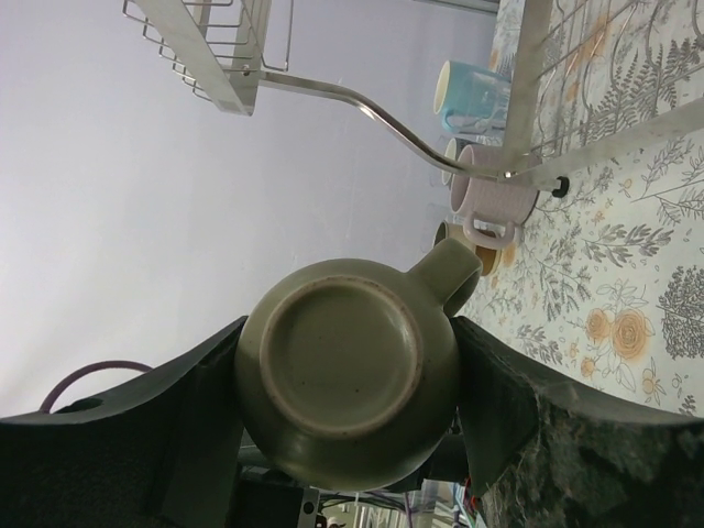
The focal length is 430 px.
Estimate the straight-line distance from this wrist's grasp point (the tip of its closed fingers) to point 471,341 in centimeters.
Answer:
4.7

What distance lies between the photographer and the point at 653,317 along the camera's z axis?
1.017 feet

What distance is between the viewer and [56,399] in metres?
0.874

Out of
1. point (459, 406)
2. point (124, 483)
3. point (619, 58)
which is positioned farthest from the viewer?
point (619, 58)

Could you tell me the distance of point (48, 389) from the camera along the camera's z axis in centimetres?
87.0

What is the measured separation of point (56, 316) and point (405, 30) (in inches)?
35.39

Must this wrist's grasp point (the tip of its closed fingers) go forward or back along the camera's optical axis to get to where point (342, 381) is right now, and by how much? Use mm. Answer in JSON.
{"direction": "back", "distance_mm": 46}

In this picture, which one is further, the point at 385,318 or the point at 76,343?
the point at 76,343

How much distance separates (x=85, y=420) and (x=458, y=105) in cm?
69.0

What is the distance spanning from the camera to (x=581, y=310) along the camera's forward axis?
1.313ft

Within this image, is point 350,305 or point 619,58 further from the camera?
point 619,58

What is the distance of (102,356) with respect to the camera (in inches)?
34.18

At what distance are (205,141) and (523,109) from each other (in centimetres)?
61.4

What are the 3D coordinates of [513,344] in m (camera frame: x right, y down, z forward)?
(0.195, 0.094, 0.531)

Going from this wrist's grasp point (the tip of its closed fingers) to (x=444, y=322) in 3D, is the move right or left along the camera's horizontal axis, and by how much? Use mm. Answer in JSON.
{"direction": "right", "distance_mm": 25}

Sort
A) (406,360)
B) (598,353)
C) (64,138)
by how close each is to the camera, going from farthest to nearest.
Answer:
(64,138), (598,353), (406,360)

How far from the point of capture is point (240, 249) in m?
0.859

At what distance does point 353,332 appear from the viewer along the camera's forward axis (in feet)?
0.352

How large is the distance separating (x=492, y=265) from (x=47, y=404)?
0.906 meters

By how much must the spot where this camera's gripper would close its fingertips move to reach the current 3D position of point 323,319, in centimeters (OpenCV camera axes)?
(-0.7, -0.6, -4.0)

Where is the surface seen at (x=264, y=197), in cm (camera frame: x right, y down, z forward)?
(-18.1, -14.2, 85.2)

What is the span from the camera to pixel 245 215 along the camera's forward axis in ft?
2.801

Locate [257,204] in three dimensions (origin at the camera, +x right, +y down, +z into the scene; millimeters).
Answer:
(-194, -129, 853)

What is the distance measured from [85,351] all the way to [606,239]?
3.063ft

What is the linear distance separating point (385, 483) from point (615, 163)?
38.5 cm

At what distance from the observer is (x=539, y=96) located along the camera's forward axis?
0.561 meters
